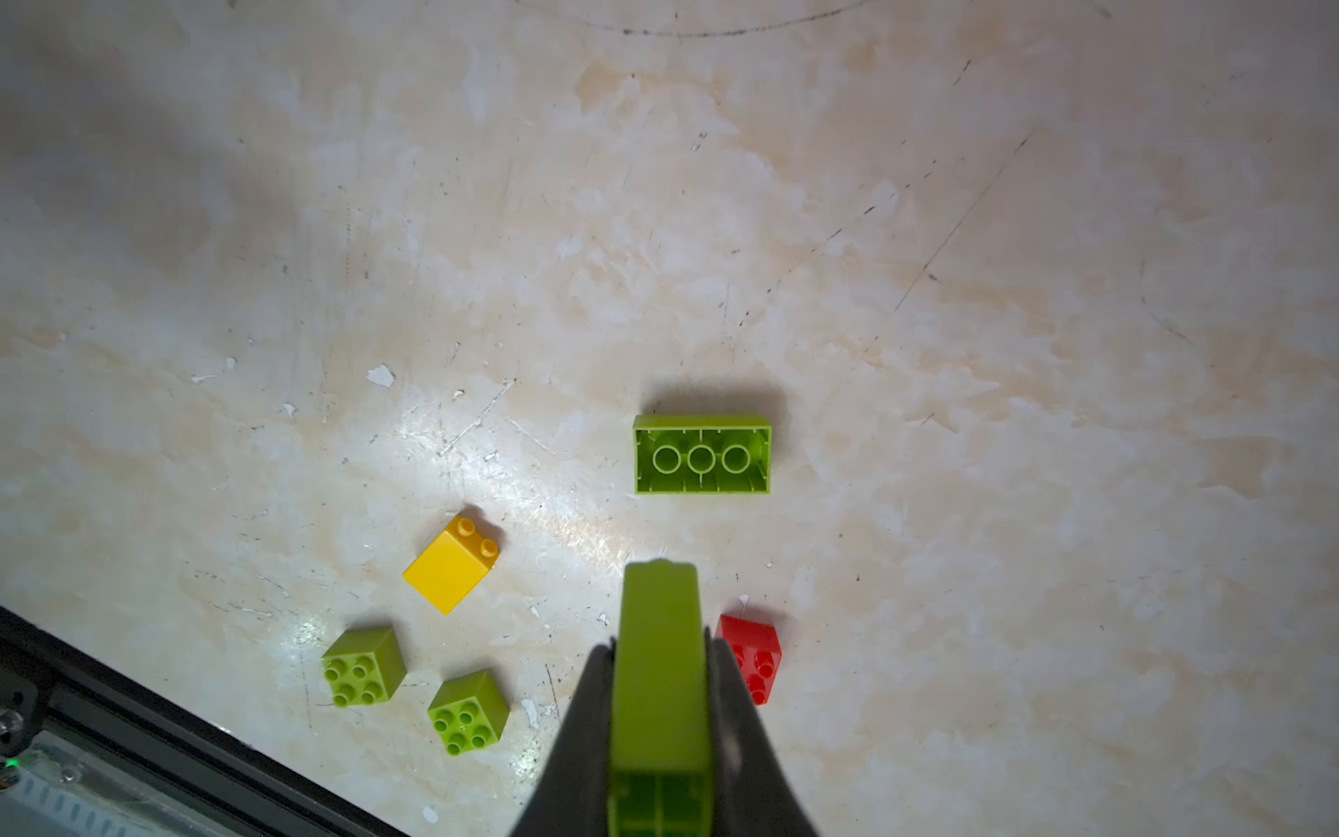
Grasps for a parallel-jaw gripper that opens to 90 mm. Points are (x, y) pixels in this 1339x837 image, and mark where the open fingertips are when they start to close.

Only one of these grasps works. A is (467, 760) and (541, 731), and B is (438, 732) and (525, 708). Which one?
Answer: B

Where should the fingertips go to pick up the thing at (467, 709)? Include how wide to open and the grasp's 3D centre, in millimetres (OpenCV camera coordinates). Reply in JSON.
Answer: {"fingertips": [[421, 725], [527, 681]], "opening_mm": 76, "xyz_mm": [-108, 168, 280]}

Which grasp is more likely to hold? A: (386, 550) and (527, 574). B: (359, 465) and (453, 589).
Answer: A

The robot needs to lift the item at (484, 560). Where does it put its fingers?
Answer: [[421, 523], [494, 591]]

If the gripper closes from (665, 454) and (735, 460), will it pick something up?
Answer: No

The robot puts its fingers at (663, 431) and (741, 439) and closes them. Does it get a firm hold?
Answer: No

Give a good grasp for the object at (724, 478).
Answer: [[700, 391], [700, 500]]

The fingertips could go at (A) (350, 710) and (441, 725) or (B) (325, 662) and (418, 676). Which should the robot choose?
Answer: B

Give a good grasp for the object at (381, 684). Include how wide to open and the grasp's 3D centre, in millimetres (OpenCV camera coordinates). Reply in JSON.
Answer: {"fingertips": [[304, 651], [435, 665]], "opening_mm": 79, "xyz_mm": [-167, 141, 276]}

